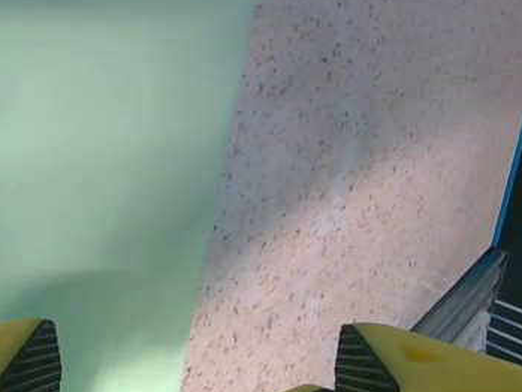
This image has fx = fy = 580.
the paper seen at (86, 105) from gripper fingertips (cm) ... 8
